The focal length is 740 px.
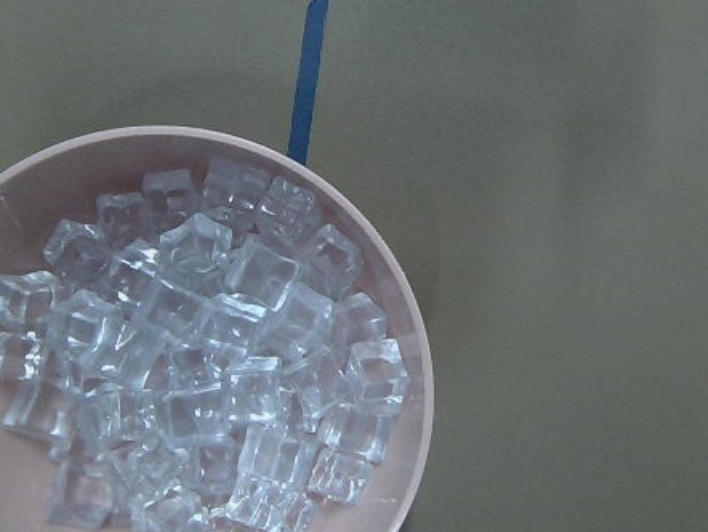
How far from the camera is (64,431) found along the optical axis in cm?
34.3

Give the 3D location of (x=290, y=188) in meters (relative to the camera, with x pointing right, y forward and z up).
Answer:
(-0.025, 0.300, 0.031)

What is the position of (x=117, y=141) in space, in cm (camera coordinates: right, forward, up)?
(-8.8, 28.1, 4.7)

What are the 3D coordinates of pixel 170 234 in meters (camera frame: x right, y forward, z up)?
(-0.078, 0.323, 0.014)

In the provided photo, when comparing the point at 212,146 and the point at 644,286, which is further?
the point at 644,286

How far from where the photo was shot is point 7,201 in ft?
0.958

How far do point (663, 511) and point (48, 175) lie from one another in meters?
0.333

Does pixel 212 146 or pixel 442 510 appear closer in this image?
pixel 212 146

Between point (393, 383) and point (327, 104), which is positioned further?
point (327, 104)

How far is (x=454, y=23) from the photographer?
1.195ft

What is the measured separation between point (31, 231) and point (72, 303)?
35mm

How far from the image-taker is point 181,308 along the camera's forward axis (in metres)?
0.323

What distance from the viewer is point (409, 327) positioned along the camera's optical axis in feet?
0.959

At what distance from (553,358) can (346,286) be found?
0.401ft

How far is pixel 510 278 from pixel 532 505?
0.117 meters

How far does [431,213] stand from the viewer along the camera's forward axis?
1.220ft

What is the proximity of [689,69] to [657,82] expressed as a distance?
18 millimetres

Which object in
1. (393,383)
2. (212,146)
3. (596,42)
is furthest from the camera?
(596,42)

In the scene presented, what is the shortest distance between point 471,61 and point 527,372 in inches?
6.32

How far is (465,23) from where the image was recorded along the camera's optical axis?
36.4cm

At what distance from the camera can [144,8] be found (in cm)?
36.9

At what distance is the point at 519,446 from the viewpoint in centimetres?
37.9

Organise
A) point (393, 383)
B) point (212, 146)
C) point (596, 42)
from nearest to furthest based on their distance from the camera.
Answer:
point (212, 146), point (393, 383), point (596, 42)
